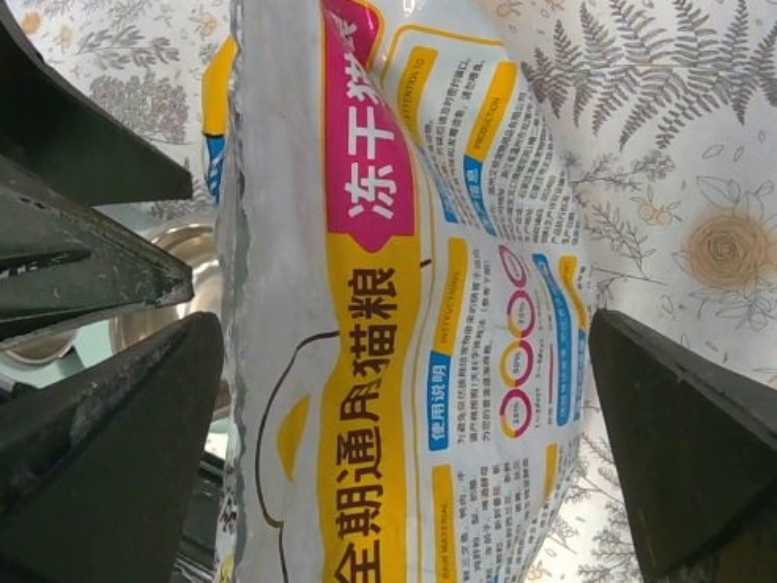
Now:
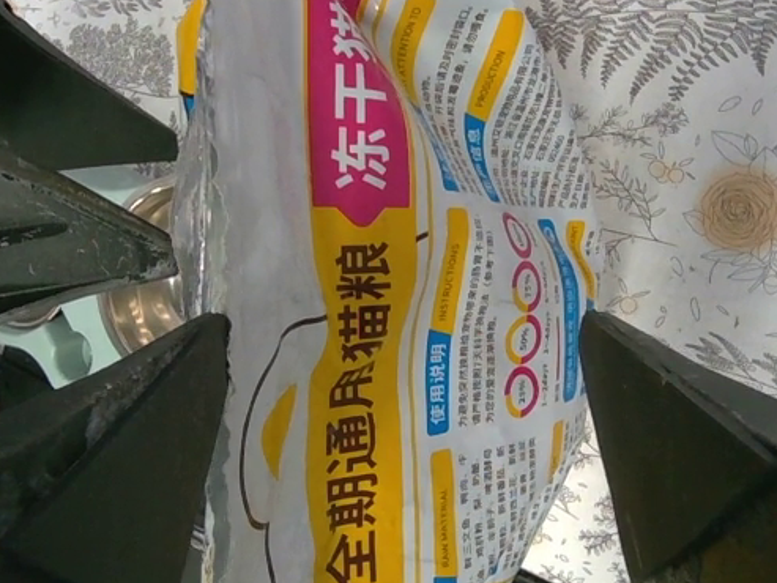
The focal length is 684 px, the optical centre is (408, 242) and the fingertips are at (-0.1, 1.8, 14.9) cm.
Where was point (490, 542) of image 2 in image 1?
[488, 557]
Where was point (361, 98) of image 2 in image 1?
[372, 137]
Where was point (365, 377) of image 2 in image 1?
[372, 393]
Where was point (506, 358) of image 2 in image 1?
[501, 380]
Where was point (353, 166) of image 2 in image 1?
[364, 197]
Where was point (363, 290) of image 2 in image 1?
[372, 311]
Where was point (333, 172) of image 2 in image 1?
[346, 202]
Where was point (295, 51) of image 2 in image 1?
[313, 94]
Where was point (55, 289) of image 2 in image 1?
[77, 312]
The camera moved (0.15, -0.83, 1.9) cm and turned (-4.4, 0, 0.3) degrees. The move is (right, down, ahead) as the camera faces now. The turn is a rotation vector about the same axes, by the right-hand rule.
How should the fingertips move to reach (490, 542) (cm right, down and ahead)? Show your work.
Match in image 1: (488, 557)
Lens distortion: small
With the camera's turn undone = (488, 557) rotated by (4.4, 0, -0.3) degrees = (487, 495)
Disparity in y = 495 - 542 = -47 px
Pixels from centre = 495 - 242 = 253 px
Depth = (focal length * move down - pixels from centre * move ahead) / disparity = (684 * (-0.83) - 253 * 1.9) / (-47) = (-567.72 - 480.7) / (-47) = -1048.42 / (-47) = 22.3 cm
Right of the camera = (x - centre x) * depth / focal length = (490 - 408) * 22.3 / 684 = 2.7 cm
Down from the camera = (y - centre y) * depth / focal length = (542 - 242) * 22.3 / 684 = 9.8 cm
Offset = (right, down, depth) - fingertips = (2.7, 9.8, 22.3) - (-0.1, 1.8, 14.9) = (2.8, 8.0, 7.4) cm
Between the fingers? no
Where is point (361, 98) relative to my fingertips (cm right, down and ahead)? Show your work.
Match in image 1: (372, 137)
Lens distortion: small
With the camera's turn undone = (372, 137) rotated by (4.4, 0, -0.3) degrees = (371, 83)
Disparity in y = 83 - 98 = -15 px
Pixels from centre = 83 - 242 = -159 px
Depth = (focal length * move down - pixels from centre * move ahead) / disparity = (684 * (-0.83) - (-159) * 1.9) / (-15) = (-567.72 - (-302.1)) / (-15) = -265.62 / (-15) = 17.7 cm
Right of the camera = (x - centre x) * depth / focal length = (361 - 408) * 17.7 / 684 = -1.2 cm
Down from the camera = (y - centre y) * depth / focal length = (98 - 242) * 17.7 / 684 = -3.7 cm
Offset = (right, down, depth) - fingertips = (-1.2, -3.7, 17.7) - (-0.1, 1.8, 14.9) = (-1.1, -5.5, 2.8) cm
Between the fingers? no
